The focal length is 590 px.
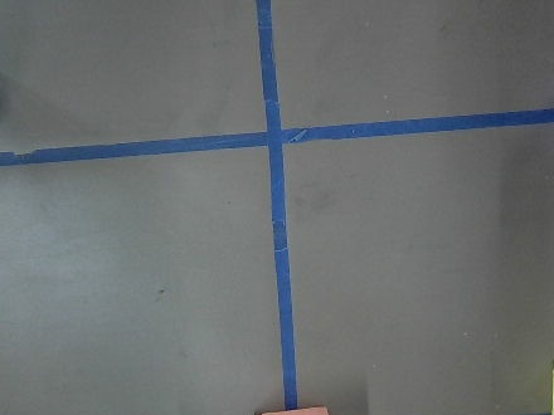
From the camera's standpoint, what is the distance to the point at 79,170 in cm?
42.4

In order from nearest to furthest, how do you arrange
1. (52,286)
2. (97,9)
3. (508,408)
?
(97,9), (52,286), (508,408)

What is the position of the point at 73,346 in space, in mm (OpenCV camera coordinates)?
(-158, 108, 445)

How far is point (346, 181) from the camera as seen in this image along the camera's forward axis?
43.3 cm

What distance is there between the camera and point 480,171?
435mm

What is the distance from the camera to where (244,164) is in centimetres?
42.8

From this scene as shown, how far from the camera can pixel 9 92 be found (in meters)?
0.415

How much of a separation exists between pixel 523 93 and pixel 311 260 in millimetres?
193

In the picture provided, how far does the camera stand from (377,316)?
45.0 centimetres

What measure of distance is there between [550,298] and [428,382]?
113 mm

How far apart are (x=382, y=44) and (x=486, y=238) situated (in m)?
0.162

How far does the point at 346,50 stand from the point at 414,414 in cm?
28.5

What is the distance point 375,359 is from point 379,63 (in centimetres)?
22.2

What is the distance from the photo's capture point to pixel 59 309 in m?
0.440

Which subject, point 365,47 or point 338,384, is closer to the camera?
point 365,47

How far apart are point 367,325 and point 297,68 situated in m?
0.199

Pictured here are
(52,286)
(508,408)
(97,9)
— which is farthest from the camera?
(508,408)

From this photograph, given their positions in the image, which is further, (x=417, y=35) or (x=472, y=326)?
(x=472, y=326)

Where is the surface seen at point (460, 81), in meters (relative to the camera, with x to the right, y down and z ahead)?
(0.130, -0.090, 0.425)

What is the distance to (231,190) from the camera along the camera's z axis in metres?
0.430

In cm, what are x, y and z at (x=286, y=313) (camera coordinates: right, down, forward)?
(0.7, 8.2, 44.7)

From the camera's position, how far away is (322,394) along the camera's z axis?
1.503 ft

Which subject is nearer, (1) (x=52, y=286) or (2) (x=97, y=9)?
(2) (x=97, y=9)
